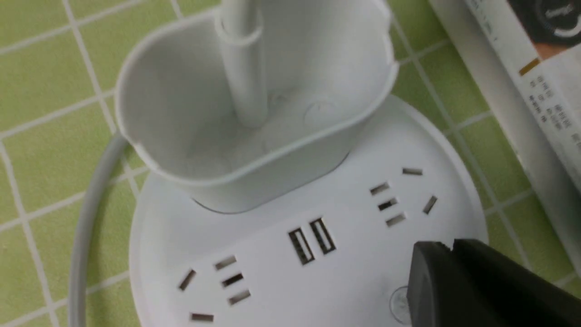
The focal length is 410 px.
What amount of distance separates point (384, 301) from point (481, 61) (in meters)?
0.117

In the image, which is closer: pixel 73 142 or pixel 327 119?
pixel 327 119

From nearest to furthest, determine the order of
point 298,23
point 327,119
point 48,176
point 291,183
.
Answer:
point 298,23 < point 291,183 < point 327,119 < point 48,176

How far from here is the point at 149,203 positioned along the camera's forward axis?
0.151m

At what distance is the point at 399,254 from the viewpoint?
0.484 feet

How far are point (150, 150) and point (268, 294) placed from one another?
0.227 feet

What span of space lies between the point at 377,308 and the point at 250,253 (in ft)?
0.160

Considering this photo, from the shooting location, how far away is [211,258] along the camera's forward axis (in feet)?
0.477

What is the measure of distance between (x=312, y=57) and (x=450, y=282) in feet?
0.264

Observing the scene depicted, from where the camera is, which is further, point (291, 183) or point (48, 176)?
point (48, 176)

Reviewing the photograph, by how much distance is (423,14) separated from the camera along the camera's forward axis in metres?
0.197

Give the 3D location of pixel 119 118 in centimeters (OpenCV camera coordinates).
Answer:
(-4.0, -1.2, 9.5)

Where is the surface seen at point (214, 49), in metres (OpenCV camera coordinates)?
(-0.021, -0.032, 0.109)

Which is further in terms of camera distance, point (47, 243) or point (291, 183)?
point (47, 243)

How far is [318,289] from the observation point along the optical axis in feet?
0.474

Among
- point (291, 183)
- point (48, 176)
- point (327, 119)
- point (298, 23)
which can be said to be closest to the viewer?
point (298, 23)

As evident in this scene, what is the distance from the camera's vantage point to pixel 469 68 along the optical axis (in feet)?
0.622

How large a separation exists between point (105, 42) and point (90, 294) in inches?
4.42

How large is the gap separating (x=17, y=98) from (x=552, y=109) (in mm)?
225

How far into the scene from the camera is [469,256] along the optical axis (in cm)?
10.5

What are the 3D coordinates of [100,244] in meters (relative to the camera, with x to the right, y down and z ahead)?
(-0.080, 0.032, 0.173)

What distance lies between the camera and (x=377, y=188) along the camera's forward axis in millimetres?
152

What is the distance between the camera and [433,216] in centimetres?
15.1
